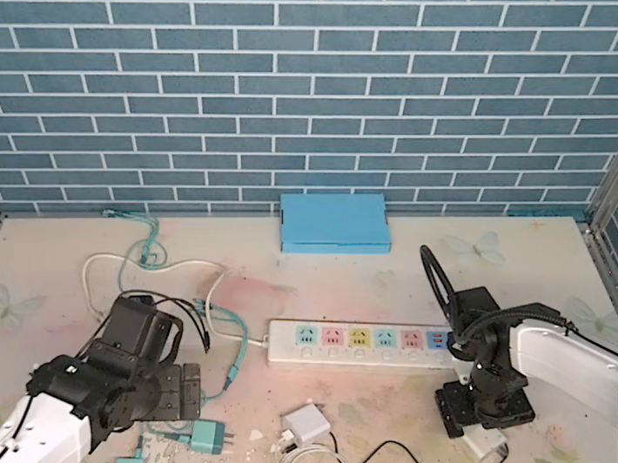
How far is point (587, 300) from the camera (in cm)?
112.8
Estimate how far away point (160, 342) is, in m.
0.671
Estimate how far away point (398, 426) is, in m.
0.964
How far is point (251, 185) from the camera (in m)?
1.234
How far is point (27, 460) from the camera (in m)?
0.505
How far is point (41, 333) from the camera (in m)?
1.078
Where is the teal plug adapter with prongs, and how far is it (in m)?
(209, 435), 0.923 m
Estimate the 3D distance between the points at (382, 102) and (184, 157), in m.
0.369
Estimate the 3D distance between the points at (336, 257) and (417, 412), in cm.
32.9
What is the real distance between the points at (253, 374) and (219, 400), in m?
0.073
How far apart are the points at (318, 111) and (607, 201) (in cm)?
61.2
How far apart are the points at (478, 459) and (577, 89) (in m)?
0.632
